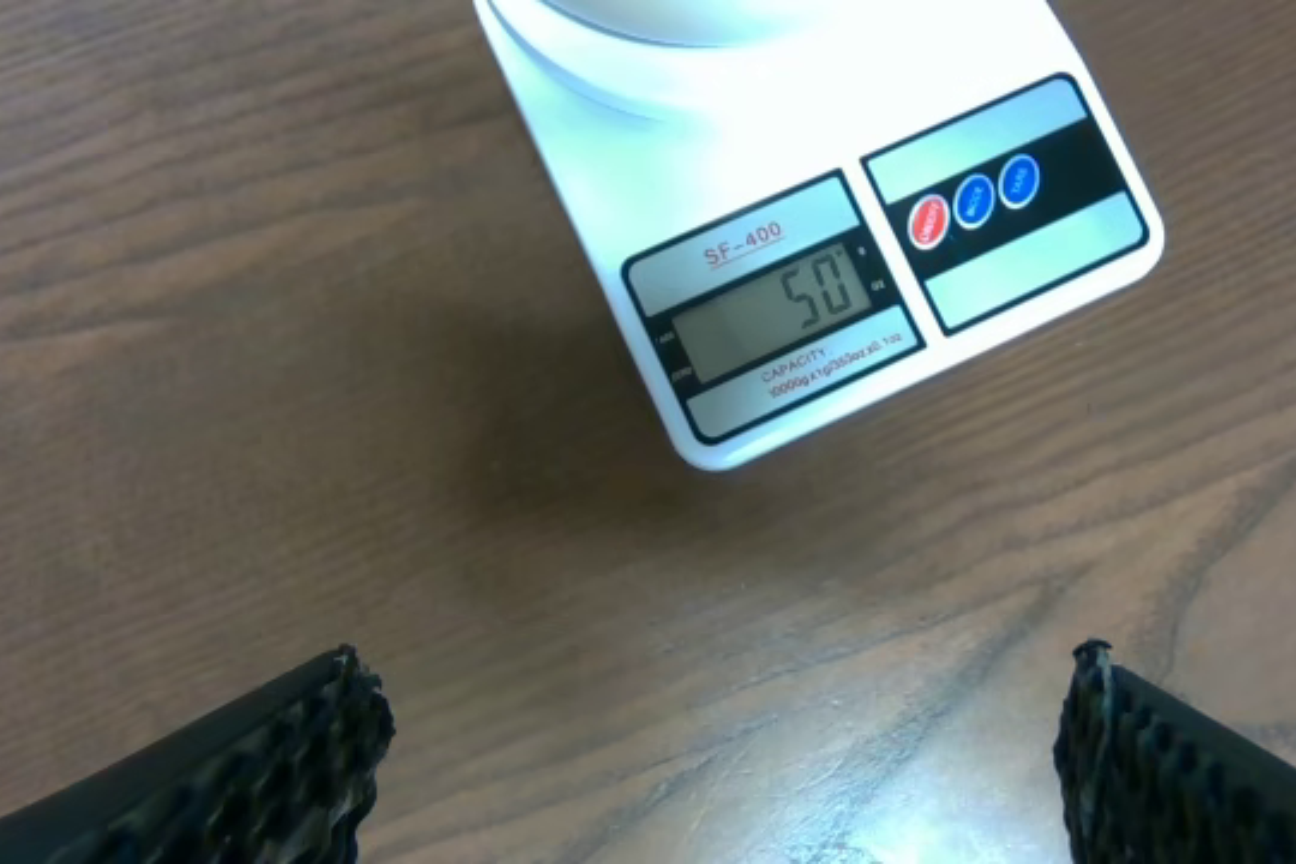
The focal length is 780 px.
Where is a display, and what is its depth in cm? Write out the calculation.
Location: (805, 296)
Edges: (685, 349), (856, 273)
Apparent span = sqrt((856 - 685)**2 + (349 - 273)**2) = 187 px
Real span ~ 5.1 cm
Depth = focal length * real span / apparent span = 780 * 5.1 / 187 = 21.3 cm
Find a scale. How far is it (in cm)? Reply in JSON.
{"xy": [843, 169], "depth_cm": 21.6}
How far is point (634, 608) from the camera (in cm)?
21.4
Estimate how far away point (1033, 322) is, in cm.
21.5
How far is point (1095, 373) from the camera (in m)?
0.226
